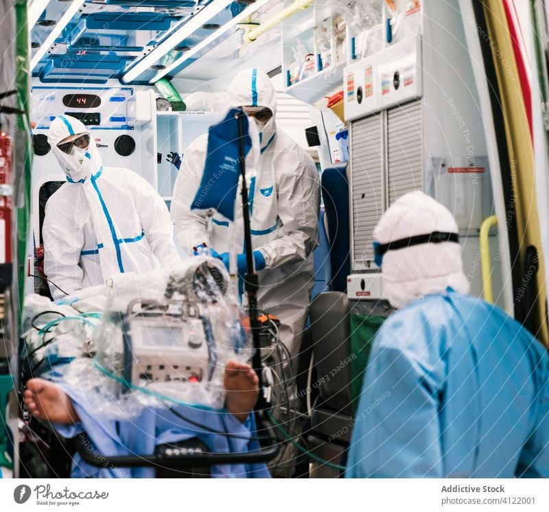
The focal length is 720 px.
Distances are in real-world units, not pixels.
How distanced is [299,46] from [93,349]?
2.21m

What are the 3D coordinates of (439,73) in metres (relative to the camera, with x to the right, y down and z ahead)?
(0.66, -0.73, 2.88)

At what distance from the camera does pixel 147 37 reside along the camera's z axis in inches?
143

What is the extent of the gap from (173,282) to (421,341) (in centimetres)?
97

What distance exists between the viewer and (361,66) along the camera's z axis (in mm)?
3150

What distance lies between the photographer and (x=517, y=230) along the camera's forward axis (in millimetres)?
2811

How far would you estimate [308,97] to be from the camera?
415 centimetres

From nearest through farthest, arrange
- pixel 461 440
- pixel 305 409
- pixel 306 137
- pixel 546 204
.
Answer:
1. pixel 461 440
2. pixel 546 204
3. pixel 305 409
4. pixel 306 137

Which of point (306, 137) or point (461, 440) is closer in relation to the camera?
point (461, 440)

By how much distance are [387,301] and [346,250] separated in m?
0.65

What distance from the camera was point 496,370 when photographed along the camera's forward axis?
229cm

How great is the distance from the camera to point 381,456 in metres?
2.22

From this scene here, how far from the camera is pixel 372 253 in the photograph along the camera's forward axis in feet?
10.3

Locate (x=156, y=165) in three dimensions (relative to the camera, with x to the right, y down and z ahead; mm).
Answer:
(-605, -461, 3656)

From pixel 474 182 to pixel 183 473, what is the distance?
1598mm

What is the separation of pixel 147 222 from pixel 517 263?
1926mm

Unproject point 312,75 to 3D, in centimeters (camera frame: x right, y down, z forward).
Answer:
(21, -98, 390)

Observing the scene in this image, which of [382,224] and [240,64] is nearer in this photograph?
[382,224]

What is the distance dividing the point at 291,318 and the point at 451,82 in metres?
1.32

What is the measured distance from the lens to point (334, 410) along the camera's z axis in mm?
3295

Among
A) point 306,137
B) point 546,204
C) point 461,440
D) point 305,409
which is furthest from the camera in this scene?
point 306,137

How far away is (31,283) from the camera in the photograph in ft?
14.9
